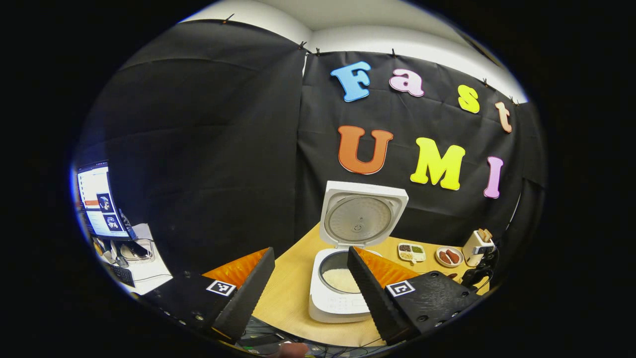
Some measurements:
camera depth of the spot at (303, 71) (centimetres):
83.2
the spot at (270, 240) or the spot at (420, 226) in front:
spot at (420, 226)
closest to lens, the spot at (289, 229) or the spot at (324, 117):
spot at (324, 117)
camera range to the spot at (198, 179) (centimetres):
55.7
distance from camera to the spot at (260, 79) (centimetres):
64.0
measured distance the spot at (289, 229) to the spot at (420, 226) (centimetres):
85.1
